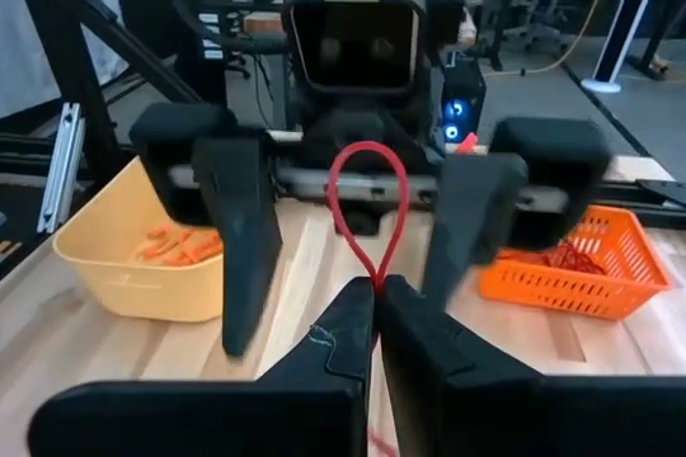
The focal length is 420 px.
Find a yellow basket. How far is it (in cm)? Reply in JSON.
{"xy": [142, 291], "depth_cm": 32.2}
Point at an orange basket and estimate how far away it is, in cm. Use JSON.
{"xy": [602, 296], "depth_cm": 34.6}
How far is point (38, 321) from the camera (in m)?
0.355
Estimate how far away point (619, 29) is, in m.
3.089
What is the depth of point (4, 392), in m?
0.303
